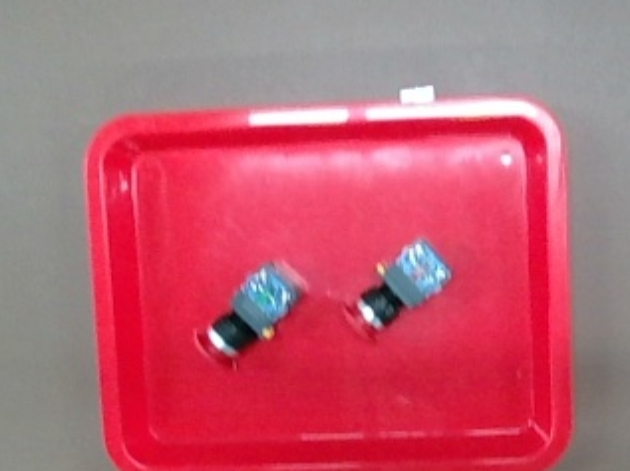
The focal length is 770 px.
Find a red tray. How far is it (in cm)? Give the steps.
Pixel: (326, 432)
Edges: (94, 298), (569, 285)
Size in the image = √((569 - 94)² + (298 - 285)²) = 475 px
True size ≈ 32.9 cm
Depth = focal length × true size / size in the image = 770 × 32.9 / 475 = 53.3 cm
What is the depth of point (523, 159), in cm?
54.6
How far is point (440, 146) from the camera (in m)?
0.549
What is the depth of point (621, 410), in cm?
56.1
